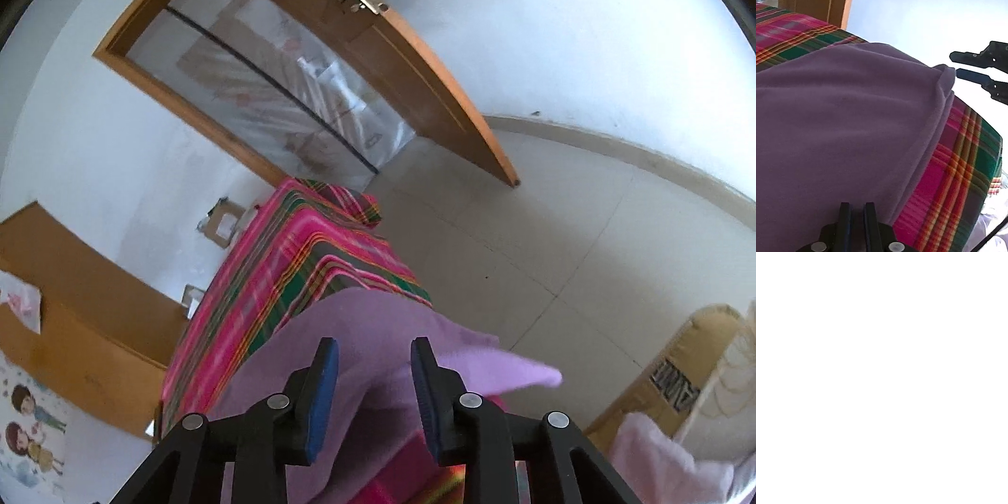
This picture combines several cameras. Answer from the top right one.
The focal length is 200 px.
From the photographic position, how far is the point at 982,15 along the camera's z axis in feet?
2.936

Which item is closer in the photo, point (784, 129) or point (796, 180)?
point (796, 180)

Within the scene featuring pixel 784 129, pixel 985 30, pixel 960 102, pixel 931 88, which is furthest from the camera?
pixel 985 30

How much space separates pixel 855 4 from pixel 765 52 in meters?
1.317

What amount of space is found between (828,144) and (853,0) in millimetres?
1489

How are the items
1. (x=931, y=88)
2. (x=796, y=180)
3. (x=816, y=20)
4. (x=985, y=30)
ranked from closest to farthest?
(x=796, y=180), (x=931, y=88), (x=816, y=20), (x=985, y=30)

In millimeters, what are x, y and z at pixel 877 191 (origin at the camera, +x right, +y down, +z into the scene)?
(-3, 46, 133)

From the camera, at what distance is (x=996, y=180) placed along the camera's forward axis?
28.7cm

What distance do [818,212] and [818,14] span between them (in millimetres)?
1371

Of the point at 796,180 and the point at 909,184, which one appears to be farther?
the point at 909,184

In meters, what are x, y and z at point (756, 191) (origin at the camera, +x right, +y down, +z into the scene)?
(-0.083, 0.042, 0.105)

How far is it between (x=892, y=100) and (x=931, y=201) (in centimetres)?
10.5

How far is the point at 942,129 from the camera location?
0.681 ft

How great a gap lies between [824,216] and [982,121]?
24.2cm

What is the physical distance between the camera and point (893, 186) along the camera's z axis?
13.9 centimetres

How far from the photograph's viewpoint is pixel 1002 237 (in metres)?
0.389

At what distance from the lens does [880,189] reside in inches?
5.29

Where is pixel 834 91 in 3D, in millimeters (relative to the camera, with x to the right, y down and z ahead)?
(-45, -34, 184)

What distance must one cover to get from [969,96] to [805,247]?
4.250 feet

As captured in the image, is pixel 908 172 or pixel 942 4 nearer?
pixel 908 172

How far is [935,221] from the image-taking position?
0.139 metres

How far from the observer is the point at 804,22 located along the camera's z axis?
1.118 ft

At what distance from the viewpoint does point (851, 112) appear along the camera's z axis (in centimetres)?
17.4
